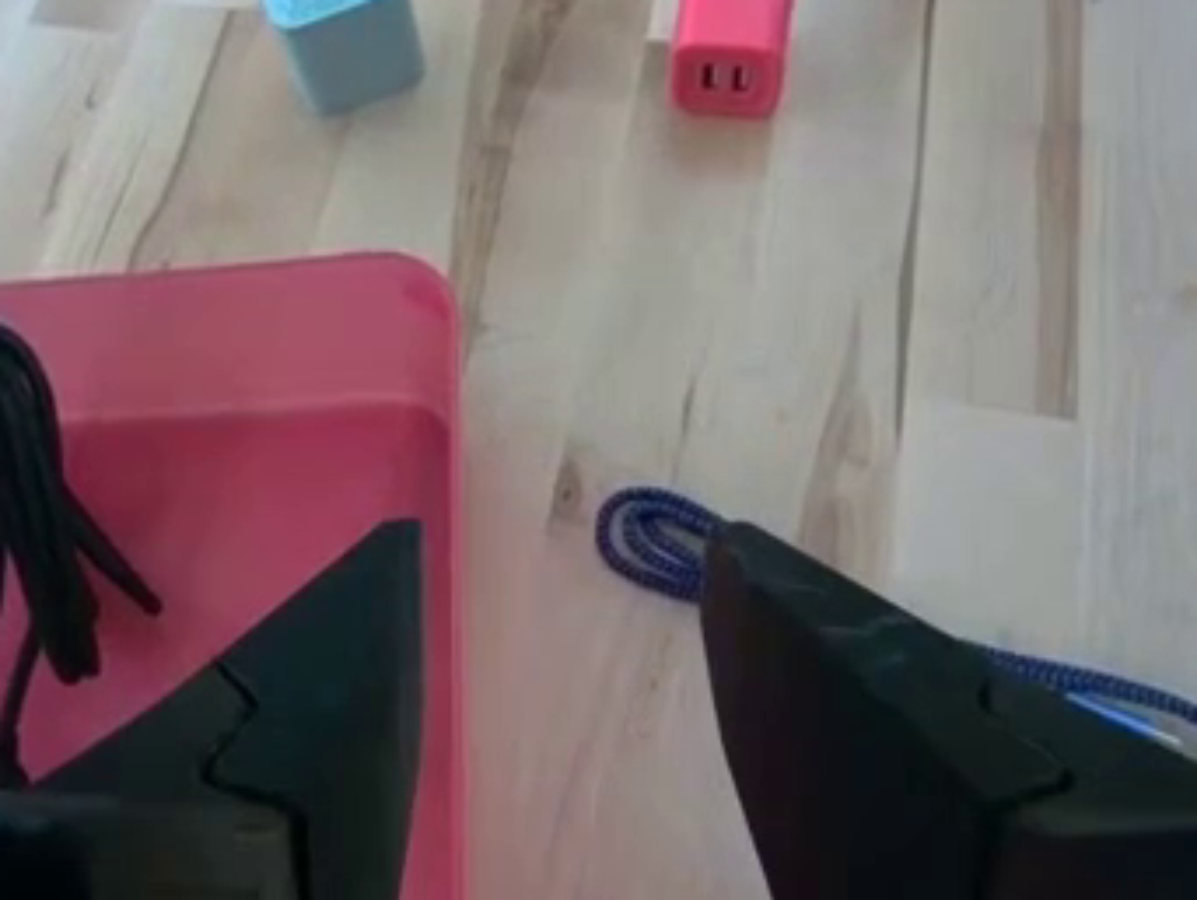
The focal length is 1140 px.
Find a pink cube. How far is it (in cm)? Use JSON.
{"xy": [733, 26], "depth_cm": 32.1}
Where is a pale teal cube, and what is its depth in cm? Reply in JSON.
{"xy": [341, 26], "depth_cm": 33.7}
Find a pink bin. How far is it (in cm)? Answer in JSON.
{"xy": [281, 488], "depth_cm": 31.5}
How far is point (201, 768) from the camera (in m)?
0.061
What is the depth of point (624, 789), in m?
0.274
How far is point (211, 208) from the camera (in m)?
0.360
